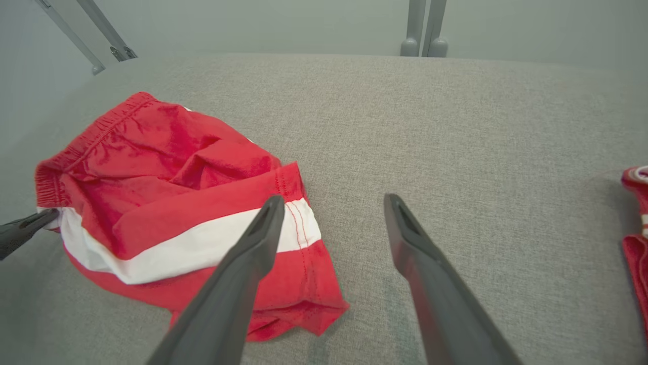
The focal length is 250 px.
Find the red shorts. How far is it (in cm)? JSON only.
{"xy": [167, 167], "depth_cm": 23.2}
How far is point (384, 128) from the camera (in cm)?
26.3
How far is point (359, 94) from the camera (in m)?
0.303
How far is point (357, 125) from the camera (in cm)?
27.0
